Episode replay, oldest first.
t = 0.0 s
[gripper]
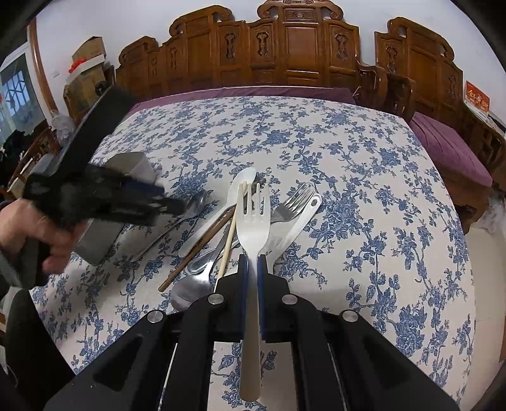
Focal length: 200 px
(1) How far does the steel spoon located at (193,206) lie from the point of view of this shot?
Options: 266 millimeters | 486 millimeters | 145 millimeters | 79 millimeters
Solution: 266 millimeters
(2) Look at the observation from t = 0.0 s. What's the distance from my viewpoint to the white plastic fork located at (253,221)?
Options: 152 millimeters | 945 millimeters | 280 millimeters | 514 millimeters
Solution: 152 millimeters
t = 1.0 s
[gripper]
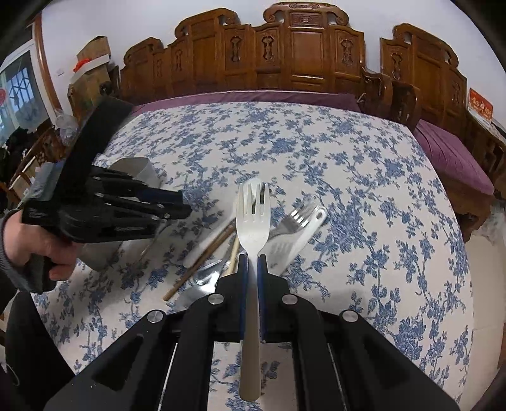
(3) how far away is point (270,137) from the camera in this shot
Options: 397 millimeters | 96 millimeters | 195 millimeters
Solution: 397 millimeters
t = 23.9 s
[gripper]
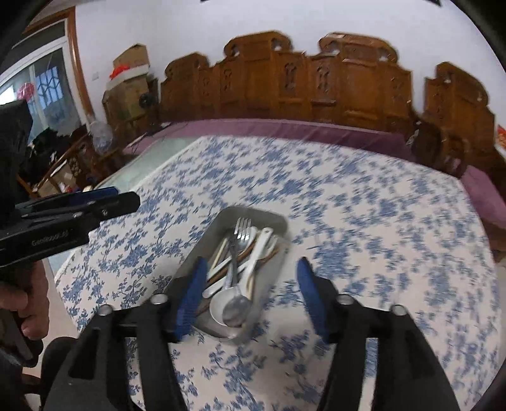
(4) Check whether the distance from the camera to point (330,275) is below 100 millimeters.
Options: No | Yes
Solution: No
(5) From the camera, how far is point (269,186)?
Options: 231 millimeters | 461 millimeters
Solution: 461 millimeters
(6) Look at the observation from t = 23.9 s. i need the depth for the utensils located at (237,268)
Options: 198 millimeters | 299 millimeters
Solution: 299 millimeters
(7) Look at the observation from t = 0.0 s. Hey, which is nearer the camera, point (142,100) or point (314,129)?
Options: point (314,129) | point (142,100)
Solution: point (314,129)
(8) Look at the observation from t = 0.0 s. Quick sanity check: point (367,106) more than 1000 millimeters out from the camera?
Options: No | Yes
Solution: No
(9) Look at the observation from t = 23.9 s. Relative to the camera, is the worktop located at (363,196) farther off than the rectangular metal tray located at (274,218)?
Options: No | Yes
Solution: Yes
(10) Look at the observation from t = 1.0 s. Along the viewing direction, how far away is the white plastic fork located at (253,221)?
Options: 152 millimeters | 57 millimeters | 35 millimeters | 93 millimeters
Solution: 152 millimeters
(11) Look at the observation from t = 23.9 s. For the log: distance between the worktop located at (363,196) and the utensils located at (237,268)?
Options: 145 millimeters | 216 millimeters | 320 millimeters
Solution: 320 millimeters
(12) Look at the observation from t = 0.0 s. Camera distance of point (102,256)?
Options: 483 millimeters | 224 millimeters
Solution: 224 millimeters
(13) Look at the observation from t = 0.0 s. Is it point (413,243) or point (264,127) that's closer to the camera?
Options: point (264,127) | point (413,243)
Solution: point (413,243)
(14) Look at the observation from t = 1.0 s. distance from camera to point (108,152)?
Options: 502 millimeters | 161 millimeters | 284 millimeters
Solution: 502 millimeters
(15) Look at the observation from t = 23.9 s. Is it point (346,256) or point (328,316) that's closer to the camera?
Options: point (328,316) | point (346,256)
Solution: point (328,316)
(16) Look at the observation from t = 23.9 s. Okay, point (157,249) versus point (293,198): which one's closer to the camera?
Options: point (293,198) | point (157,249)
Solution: point (157,249)
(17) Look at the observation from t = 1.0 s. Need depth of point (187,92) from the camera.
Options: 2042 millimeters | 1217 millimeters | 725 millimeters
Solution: 1217 millimeters
